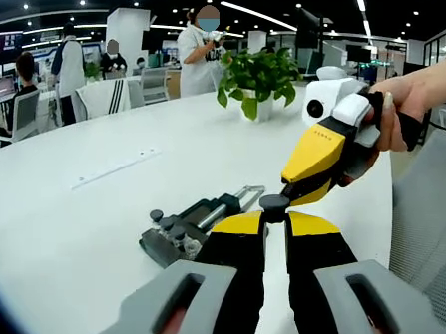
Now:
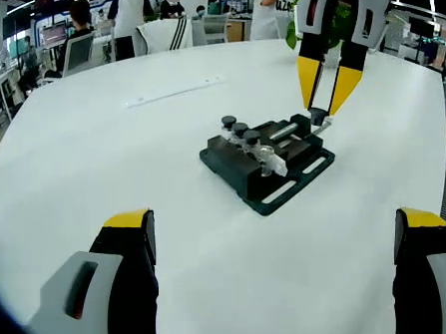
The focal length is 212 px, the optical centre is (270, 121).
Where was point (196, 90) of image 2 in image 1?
[132, 166]
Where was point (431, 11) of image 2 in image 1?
[367, 35]
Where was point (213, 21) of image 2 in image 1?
[152, 74]
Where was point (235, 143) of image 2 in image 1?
[165, 238]
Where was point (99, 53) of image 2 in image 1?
[45, 110]
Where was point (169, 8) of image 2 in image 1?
[109, 61]
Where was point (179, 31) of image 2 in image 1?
[116, 94]
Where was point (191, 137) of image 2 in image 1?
[130, 222]
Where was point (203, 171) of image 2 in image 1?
[144, 261]
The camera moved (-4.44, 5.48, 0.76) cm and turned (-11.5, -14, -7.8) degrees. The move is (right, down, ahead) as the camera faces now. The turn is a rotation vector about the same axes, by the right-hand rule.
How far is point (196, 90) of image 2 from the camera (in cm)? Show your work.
Same point in image 1: (132, 166)
Lens distortion: too large to triangulate
Estimated depth ≈ 51.8 cm
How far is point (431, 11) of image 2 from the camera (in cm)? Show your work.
Same point in image 1: (367, 35)
Lens distortion: too large to triangulate
Estimated depth ≈ 387.2 cm
